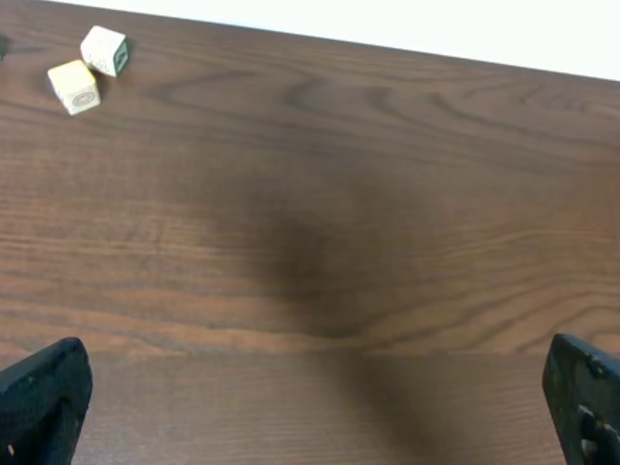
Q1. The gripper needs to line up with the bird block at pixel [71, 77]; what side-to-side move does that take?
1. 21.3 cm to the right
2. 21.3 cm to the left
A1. 2. 21.3 cm to the left

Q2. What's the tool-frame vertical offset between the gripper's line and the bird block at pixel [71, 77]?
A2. 0.8 cm up

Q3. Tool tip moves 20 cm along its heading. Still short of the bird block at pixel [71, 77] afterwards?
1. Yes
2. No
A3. 1. Yes

